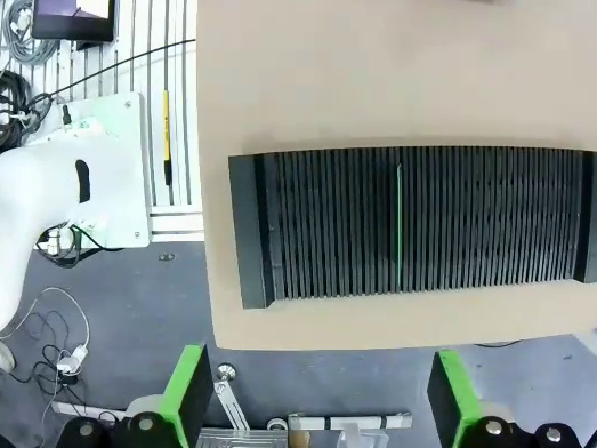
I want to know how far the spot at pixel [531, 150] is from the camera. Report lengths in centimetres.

The distance from the camera to the spot at pixel [531, 150] is 44.6 cm.

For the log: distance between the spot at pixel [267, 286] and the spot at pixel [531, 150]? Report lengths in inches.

The distance of the spot at pixel [267, 286] from the spot at pixel [531, 150] is about 14.4 in.

